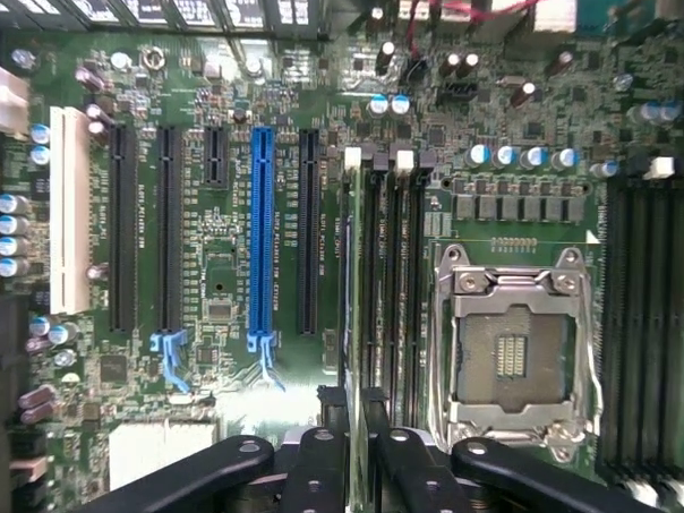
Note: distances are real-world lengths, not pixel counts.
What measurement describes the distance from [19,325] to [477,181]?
8.30 inches

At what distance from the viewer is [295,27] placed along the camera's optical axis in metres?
0.190

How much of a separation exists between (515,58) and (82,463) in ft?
0.893

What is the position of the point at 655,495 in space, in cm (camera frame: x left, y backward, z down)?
(-14.0, -19.8, 10.7)

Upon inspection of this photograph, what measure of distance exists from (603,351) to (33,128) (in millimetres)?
279

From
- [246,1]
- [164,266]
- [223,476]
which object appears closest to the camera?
[223,476]

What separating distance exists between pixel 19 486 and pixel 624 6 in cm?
33.9

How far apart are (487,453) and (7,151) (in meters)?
0.222

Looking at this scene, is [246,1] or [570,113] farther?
[570,113]

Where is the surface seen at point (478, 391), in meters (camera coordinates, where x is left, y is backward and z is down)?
(-0.063, -0.206, 0.062)

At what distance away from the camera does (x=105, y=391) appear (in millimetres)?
198

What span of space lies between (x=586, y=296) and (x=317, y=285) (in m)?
0.124

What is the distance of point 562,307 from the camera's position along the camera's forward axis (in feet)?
0.667

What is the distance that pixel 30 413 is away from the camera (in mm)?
185

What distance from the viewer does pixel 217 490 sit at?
86 millimetres

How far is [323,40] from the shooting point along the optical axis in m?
0.201

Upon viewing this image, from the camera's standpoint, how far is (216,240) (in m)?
0.200

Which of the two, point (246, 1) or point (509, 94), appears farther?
point (509, 94)

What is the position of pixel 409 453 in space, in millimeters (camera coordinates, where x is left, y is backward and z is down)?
(-15, -98, 44)

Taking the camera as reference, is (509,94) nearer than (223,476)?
No

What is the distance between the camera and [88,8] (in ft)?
0.585

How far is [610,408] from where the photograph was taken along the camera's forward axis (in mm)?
210

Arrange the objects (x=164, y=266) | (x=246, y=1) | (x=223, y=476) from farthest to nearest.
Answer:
(x=164, y=266) > (x=246, y=1) > (x=223, y=476)
